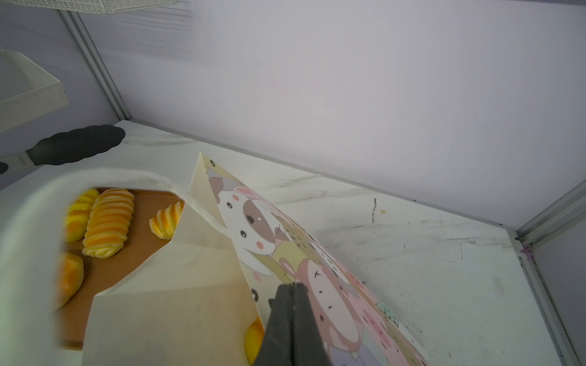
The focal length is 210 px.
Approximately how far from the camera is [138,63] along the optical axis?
57.2 centimetres

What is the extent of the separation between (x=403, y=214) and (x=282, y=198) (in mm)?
276

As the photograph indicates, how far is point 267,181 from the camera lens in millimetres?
523

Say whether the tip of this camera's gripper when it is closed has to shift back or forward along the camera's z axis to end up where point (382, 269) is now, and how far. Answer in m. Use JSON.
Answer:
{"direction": "forward", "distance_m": 0.285}

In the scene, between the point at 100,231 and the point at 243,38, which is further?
the point at 243,38

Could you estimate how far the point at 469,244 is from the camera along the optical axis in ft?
1.372

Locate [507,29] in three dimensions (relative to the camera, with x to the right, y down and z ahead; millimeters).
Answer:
(307, -194, 287)

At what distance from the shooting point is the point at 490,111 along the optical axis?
1.157 feet

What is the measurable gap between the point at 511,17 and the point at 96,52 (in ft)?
3.069

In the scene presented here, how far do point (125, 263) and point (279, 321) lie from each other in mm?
424

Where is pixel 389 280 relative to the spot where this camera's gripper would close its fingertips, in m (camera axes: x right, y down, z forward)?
(0.179, 0.124, 0.272)

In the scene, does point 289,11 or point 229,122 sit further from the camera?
point 229,122

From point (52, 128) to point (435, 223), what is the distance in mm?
1009

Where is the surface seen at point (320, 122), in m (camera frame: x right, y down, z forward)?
(0.073, -0.118, 0.479)

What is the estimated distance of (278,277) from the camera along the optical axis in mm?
98

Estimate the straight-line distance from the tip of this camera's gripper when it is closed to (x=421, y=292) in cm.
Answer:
37.3

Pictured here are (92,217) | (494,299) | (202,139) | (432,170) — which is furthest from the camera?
(202,139)

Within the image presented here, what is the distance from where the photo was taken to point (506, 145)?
37.5 centimetres

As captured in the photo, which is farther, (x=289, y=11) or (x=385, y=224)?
(x=385, y=224)

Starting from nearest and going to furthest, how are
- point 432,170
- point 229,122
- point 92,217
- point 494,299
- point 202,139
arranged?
1. point 494,299
2. point 92,217
3. point 432,170
4. point 229,122
5. point 202,139

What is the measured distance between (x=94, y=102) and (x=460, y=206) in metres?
1.073

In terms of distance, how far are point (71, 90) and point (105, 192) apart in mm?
394

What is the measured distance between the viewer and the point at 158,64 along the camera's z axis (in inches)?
21.63

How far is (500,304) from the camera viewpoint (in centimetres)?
34.5

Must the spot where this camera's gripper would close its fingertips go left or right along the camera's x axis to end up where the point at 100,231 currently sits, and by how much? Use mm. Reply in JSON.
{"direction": "left", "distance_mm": 335}

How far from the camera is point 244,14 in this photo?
1.303ft

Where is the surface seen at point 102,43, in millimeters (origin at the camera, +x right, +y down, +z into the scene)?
(-525, -351, 575)
